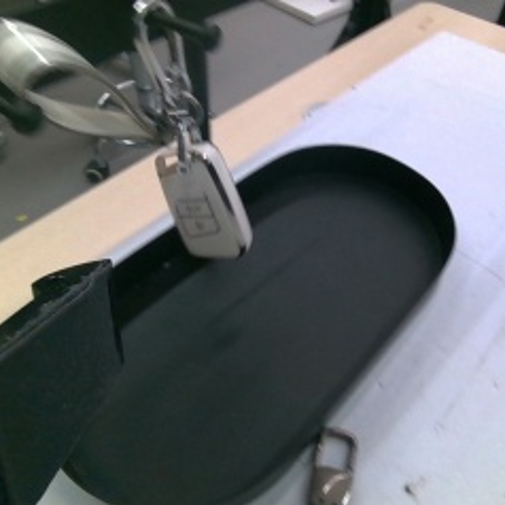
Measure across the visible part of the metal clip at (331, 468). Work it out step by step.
Real size ≈ 2.1 cm
Edge pixels: (315, 467), (353, 471)
Apparent size = sqrt((353 - 315)^2 + (471 - 467)^2) = 38 px
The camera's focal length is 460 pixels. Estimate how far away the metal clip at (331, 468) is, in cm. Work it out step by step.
Depth = focal length * real size / apparent size = 460 * 2.1 / 38 = 25.4 cm
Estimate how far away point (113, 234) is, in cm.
35.9
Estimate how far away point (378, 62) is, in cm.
55.0
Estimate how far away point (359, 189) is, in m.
0.379
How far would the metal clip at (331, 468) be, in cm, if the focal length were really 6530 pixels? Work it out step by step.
Depth = focal length * real size / apparent size = 6530 * 2.1 / 38 = 360.9 cm
